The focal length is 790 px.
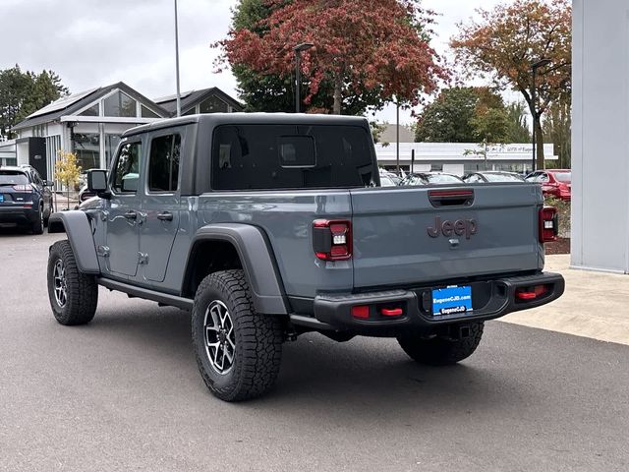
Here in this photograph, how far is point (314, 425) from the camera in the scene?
479 centimetres

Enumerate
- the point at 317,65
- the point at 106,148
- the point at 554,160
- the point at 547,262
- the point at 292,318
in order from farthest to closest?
the point at 554,160 → the point at 106,148 → the point at 317,65 → the point at 547,262 → the point at 292,318

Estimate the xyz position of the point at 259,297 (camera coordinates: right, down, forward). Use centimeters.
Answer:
(-34, 38, 487)

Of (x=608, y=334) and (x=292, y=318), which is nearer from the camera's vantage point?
(x=292, y=318)

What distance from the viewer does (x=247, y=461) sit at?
416 centimetres

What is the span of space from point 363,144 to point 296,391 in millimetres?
2346

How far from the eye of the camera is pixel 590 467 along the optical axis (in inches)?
159

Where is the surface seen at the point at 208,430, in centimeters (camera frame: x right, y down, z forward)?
(-63, 115, 468)

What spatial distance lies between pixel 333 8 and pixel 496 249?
79.7ft

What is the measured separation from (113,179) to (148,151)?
2.87 feet

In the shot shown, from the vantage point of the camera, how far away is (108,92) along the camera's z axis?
141ft

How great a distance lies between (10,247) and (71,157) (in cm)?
2020

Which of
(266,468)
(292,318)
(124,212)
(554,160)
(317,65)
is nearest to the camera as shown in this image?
(266,468)

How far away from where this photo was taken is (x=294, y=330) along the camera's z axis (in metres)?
5.18

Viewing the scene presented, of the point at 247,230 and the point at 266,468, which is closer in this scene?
the point at 266,468

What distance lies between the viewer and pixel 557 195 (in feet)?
84.4

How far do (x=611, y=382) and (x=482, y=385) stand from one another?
96cm

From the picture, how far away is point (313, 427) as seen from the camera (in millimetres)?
4754

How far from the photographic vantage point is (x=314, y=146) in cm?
654

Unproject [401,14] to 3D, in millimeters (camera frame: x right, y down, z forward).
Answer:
(3141, -8003, 28547)

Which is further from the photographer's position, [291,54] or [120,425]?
[291,54]

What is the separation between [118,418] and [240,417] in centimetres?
76

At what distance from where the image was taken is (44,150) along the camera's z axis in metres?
41.4
